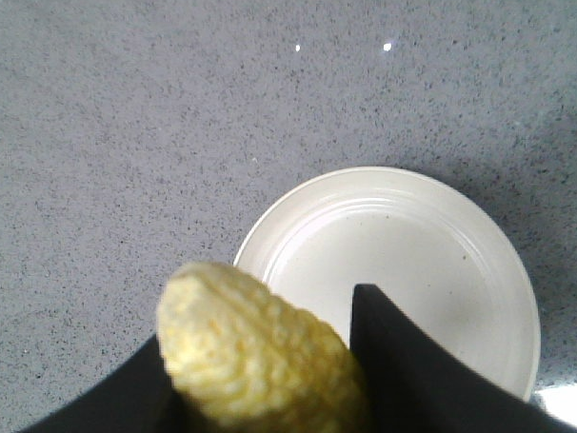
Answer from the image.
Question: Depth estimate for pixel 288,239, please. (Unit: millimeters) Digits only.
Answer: 343

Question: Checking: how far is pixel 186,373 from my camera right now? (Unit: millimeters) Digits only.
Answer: 82

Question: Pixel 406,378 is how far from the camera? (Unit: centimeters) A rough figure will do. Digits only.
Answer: 8

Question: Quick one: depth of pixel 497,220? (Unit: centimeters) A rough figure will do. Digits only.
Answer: 31

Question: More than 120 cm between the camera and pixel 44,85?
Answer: no

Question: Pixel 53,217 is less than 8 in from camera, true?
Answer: no

